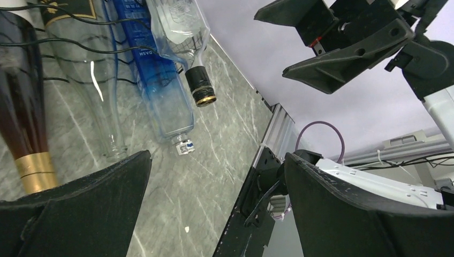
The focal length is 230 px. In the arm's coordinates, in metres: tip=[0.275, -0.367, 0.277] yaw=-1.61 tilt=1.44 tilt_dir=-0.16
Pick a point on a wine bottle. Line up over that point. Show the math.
Wine bottle: pixel (22, 124)
Going straight down, the gripper lands at: (99, 208)
Gap right in the image ≈ -0.112 m
Gap up in the image ≈ 0.064 m
Image right, in the arm's axes = (cos(yaw), sin(yaw)) = (cos(-1.61), sin(-1.61)) = (-0.039, -0.999)
Image up, in the arm's axes = (-sin(yaw), cos(yaw)) = (0.999, -0.039)
Move = gap right × image right + gap up × image up = -0.112 × (-0.039, -0.999) + 0.064 × (0.999, -0.039) = (0.068, 0.109) m
New position = tip + move = (0.275, -0.367) + (0.068, 0.109) = (0.343, -0.258) m
Distance to move = √(0.068² + 0.109²) = 0.128 m
Lined up before moving (within 0.02 m)? 0.128 ≥ 0.02, so no
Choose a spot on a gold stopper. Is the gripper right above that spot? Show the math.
Gold stopper: pixel (35, 168)
Going straight down, the gripper lands at: (99, 208)
Gap right in the image ≈ -0.087 m
Gap up in the image ≈ 0.022 m
Image right, in the arm's axes = (cos(yaw), sin(yaw)) = (cos(-1.61), sin(-1.61)) = (-0.039, -0.999)
Image up, in the arm's axes = (-sin(yaw), cos(yaw)) = (0.999, -0.039)
Move = gap right × image right + gap up × image up = -0.087 × (-0.039, -0.999) + 0.022 × (0.999, -0.039) = (0.025, 0.086) m
New position = tip + move = (0.275, -0.367) + (0.025, 0.086) = (0.300, -0.281) m
Distance to move = √(0.025² + 0.086²) = 0.090 m
Lined up (within 0.02 m)? 0.090 ≥ 0.02, so no
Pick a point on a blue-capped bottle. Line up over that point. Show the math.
Blue-capped bottle: pixel (156, 76)
Going straight down, the gripper lands at: (99, 208)
Gap right in the image ≈ 0.012 m
Gap up in the image ≈ 0.194 m
Image right, in the arm's axes = (cos(yaw), sin(yaw)) = (cos(-1.61), sin(-1.61)) = (-0.039, -0.999)
Image up, in the arm's axes = (-sin(yaw), cos(yaw)) = (0.999, -0.039)
Move = gap right × image right + gap up × image up = 0.012 × (-0.039, -0.999) + 0.194 × (0.999, -0.039) = (0.193, -0.020) m
New position = tip + move = (0.275, -0.367) + (0.193, -0.020) = (0.468, -0.387) m
Distance to move = √(0.193² + (-0.020)²) = 0.194 m
Lined up before moving (within 0.02 m)? 0.194 ≥ 0.02, so no
